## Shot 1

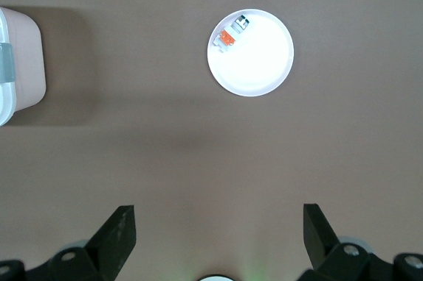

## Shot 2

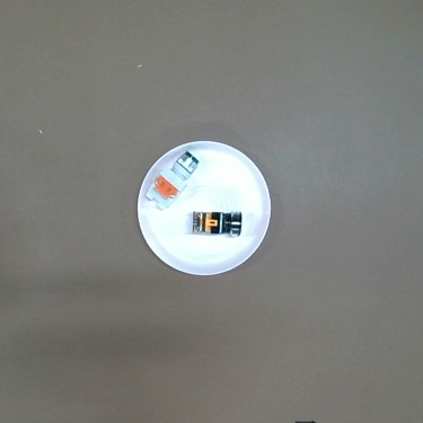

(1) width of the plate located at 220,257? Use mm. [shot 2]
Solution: 184
